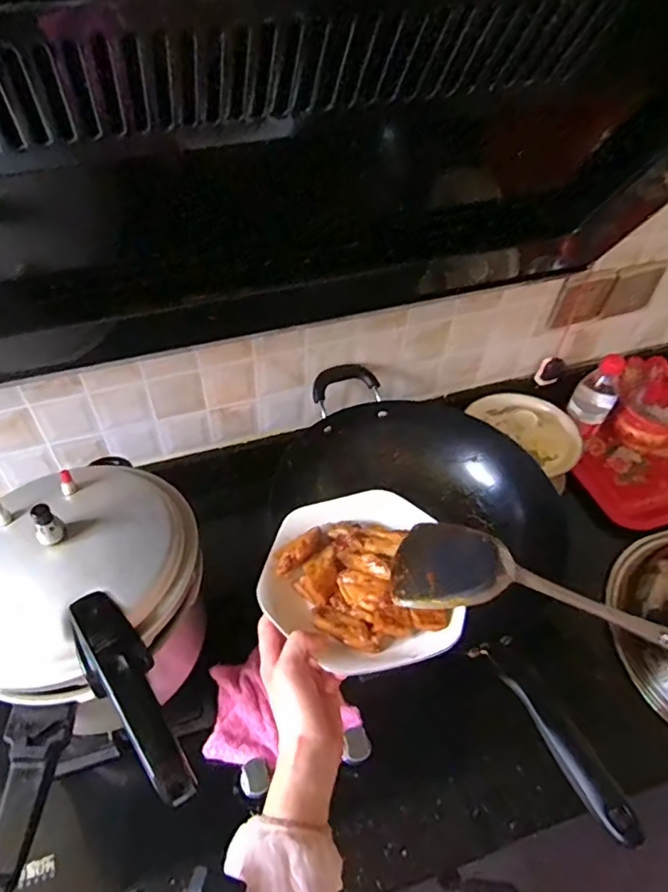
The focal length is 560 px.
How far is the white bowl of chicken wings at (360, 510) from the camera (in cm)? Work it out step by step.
Edges: (261, 609), (465, 609)
Real span ~ 19.5 cm
Apparent span = 465 - 261 = 204 px
Distance = focal length * real span / apparent span = 560 * 19.5 / 204 = 53.5 cm
